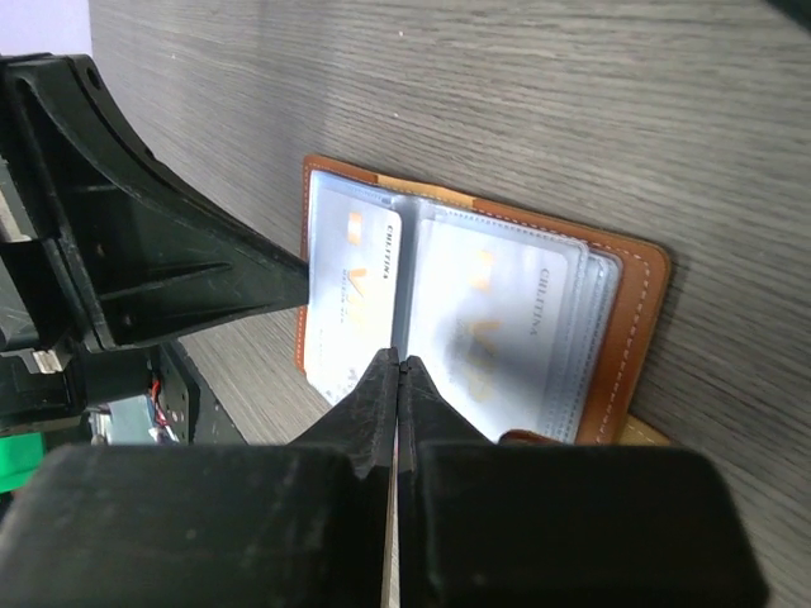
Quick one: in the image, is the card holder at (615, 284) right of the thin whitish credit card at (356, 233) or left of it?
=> right
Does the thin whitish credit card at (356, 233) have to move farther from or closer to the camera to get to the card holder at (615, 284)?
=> closer
